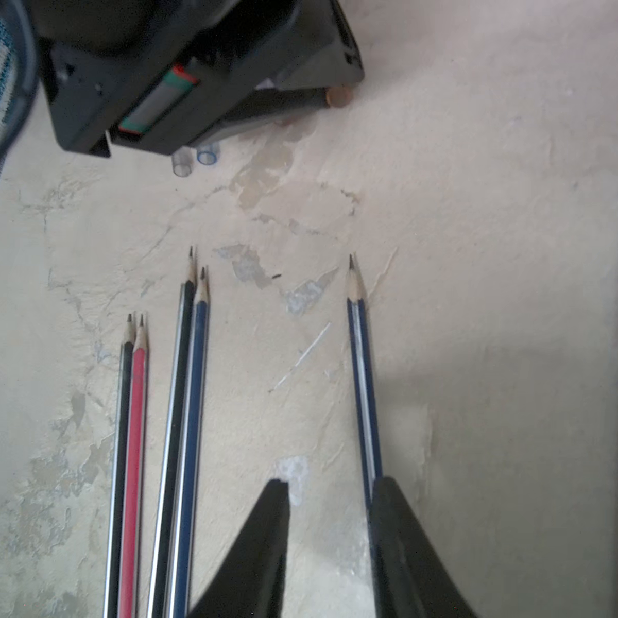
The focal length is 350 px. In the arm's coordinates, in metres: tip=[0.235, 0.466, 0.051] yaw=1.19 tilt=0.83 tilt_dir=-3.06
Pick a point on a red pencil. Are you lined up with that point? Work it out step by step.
Red pencil: at (138, 374)
Where the gripper would land, going straight down: (374, 481)
Gap right in the image: about -0.126 m
Gap up in the image: about 0.039 m
Image right, in the arm's axes = (cos(yaw), sin(yaw)) = (cos(1.19), sin(1.19)) = (0.372, 0.928)
Image up, in the arm's axes = (-sin(yaw), cos(yaw)) = (-0.928, 0.372)
Move = gap right * image right + gap up * image up = -0.126 * (0.372, 0.928) + 0.039 * (-0.928, 0.372) = (-0.083, -0.102) m
Goal = tip + move = (0.235, 0.466) + (-0.083, -0.102) = (0.152, 0.364) m
Distance to move = sqrt((-0.083)^2 + (-0.102)^2) = 0.132 m
Lined up (within 0.02 m)? 0.132 >= 0.02, so no
